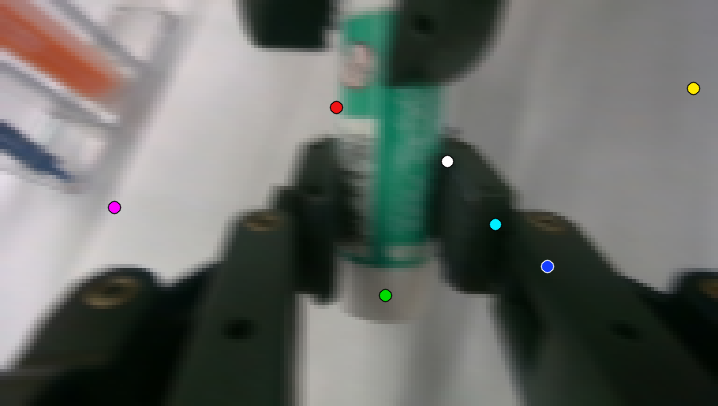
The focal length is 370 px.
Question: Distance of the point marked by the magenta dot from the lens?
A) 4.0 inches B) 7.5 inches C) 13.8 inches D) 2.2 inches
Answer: B

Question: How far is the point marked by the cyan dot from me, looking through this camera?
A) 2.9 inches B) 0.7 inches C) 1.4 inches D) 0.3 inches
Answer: A

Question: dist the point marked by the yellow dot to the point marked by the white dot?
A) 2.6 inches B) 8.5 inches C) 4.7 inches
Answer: C

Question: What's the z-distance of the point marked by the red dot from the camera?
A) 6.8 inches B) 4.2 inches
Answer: A

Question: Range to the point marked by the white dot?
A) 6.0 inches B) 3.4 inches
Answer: B

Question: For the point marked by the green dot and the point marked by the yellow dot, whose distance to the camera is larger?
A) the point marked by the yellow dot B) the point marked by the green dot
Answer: A

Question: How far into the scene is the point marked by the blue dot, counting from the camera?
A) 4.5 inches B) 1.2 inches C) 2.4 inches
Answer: C

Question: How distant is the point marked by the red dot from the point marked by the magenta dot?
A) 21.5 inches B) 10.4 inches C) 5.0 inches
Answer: C

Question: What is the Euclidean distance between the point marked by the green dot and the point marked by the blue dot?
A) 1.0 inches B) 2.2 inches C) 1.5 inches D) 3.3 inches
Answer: C

